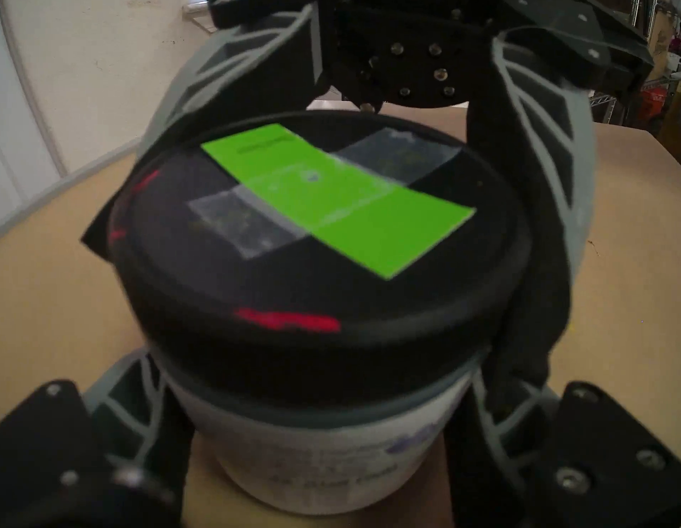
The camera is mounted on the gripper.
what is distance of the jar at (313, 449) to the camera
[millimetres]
63 millimetres
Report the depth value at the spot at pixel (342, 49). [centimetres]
12 centimetres
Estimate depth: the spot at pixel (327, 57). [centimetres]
11 centimetres
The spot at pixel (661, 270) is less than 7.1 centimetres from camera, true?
no
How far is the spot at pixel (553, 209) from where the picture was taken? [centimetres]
6 centimetres
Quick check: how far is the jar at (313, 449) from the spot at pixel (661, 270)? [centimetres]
19 centimetres
